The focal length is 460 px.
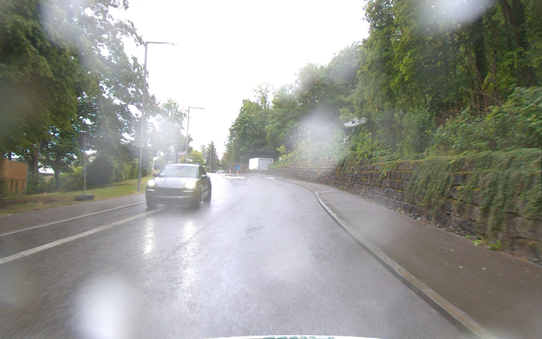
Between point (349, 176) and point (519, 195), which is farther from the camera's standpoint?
point (349, 176)

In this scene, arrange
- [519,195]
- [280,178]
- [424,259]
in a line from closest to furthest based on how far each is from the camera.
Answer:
1. [424,259]
2. [519,195]
3. [280,178]

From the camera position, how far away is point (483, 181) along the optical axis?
399 inches

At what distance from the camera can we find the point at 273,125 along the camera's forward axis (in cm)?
7913

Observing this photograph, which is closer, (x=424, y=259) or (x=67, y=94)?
(x=424, y=259)

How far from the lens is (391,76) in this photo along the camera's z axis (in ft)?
101

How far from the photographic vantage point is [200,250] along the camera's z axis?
28.9 ft

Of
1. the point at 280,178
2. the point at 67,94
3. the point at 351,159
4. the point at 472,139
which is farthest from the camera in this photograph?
the point at 280,178

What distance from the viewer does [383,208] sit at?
1828 cm

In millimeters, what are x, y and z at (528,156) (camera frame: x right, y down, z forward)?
(4720, -178, 8508)

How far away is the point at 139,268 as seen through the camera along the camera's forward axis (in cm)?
708

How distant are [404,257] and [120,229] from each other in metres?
7.09

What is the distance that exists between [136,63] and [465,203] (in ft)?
86.6

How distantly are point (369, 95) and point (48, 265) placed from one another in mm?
28830

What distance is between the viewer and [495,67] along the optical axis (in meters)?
26.2

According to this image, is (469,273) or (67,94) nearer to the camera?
(469,273)

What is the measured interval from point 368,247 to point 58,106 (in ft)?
40.0

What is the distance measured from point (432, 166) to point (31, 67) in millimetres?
11591

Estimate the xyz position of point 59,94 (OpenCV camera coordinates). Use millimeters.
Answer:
(-6690, -2144, 14145)

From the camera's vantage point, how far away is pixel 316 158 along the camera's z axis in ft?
172

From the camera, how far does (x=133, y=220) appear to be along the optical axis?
13430mm

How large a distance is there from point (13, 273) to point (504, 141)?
10.0 meters

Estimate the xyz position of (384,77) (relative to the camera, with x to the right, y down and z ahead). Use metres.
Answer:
(8.65, -6.73, 36.10)
